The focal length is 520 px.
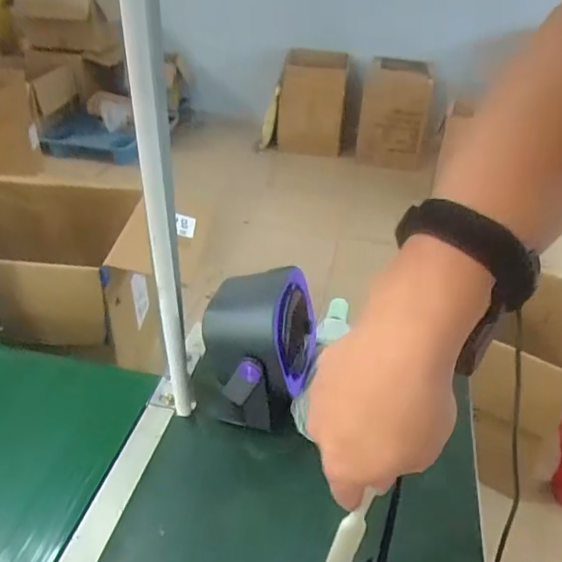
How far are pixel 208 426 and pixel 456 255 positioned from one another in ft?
1.665

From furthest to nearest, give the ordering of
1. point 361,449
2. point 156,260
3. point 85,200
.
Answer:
1. point 85,200
2. point 156,260
3. point 361,449

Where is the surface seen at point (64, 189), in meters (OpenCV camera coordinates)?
(-0.543, -0.228, 1.294)

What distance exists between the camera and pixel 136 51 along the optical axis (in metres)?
0.439

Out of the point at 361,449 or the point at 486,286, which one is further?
the point at 361,449

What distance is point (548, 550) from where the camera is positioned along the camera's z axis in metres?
1.342

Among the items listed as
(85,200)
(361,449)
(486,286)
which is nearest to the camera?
(486,286)

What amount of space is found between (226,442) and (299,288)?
0.719 feet

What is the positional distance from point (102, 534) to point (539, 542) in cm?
126.0

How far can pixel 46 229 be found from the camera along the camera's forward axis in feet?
4.402

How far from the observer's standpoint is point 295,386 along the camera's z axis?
25.59 inches

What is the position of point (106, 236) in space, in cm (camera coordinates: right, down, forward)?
(-45.7, -11.7, 134.9)

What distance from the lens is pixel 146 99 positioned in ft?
1.523

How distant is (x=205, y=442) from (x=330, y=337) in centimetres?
23.8

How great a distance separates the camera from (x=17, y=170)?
2.240m

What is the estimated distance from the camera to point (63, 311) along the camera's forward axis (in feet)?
3.350

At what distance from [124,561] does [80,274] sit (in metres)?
0.577

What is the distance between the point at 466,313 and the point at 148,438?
1.712 ft

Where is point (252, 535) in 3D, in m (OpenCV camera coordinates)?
(-0.032, 0.283, 0.574)

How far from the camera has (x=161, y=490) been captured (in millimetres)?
611

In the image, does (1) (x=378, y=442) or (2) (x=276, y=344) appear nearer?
(1) (x=378, y=442)

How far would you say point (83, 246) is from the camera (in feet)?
4.480

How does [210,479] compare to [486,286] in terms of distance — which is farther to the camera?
[210,479]
